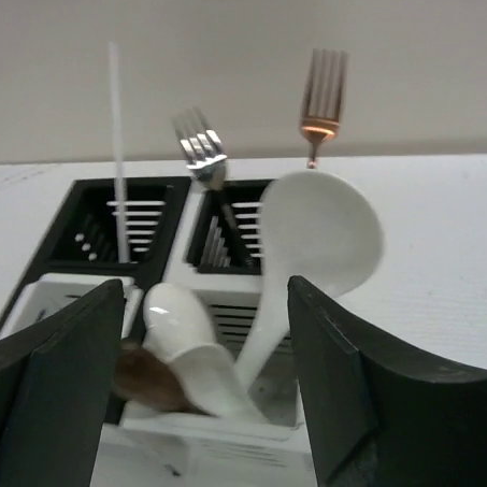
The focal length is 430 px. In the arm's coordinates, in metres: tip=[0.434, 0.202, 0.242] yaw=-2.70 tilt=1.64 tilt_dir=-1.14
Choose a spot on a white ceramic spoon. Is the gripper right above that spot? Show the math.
White ceramic spoon: pixel (181, 333)
Going straight down, the gripper lands at: (256, 414)
Gap right in the image ≈ -0.036 m
Gap up in the image ≈ 0.035 m
Image right, in the arm's axes = (cos(yaw), sin(yaw)) = (cos(-2.70), sin(-2.70)) = (-0.904, -0.427)
Image up, in the arm's axes = (-sin(yaw), cos(yaw)) = (0.427, -0.904)
Move = gap right × image right + gap up × image up = -0.036 × (-0.904, -0.427) + 0.035 × (0.427, -0.904) = (0.047, -0.016) m
Goal = tip + move = (0.434, 0.202) + (0.047, -0.016) = (0.481, 0.186) m
Length of the move = √(0.047² + (-0.016)²) = 0.050 m
Lined up (within 0.02 m)? 0.050 ≥ 0.02, so no
